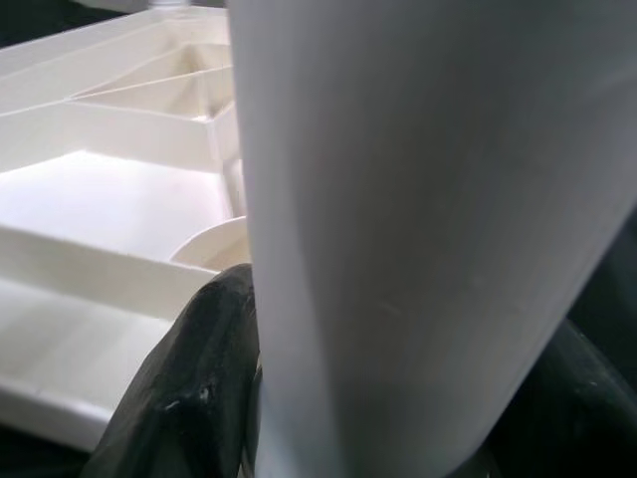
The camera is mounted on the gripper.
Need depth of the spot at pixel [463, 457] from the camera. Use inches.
2.3 in
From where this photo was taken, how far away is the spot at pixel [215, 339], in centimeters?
6.2 cm
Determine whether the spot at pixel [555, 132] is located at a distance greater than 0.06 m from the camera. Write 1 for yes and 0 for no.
0
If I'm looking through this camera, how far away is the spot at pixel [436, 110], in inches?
1.7 in
